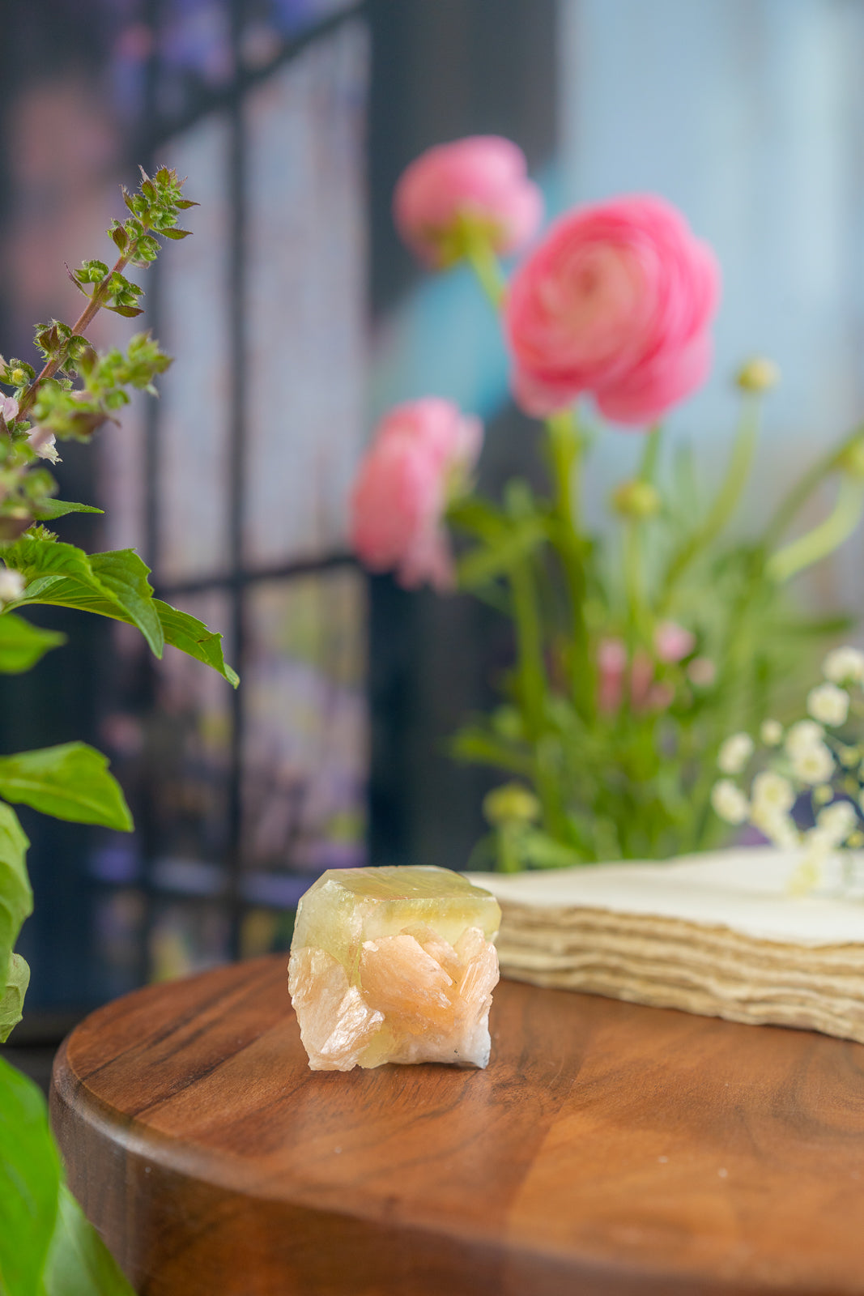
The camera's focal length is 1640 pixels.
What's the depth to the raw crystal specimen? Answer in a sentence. I'd estimate 11.1 in.
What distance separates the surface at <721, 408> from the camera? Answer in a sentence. The depth is 30.0 in.
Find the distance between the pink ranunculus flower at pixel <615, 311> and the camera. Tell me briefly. Roughly 20.3 in from the viewpoint.
